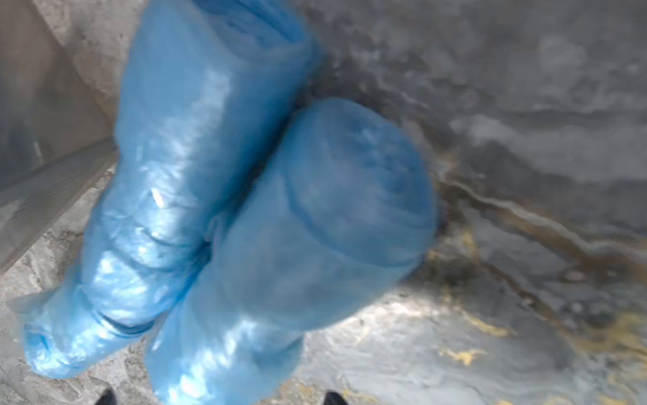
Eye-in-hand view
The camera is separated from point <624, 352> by 10.4 centimeters.
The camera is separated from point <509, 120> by 9.5 centimeters.
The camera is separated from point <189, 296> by 10.9 centimeters.
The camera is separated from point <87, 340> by 13.5 centimeters.
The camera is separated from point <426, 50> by 9.5 centimeters.
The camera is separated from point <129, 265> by 10.7 centimeters.
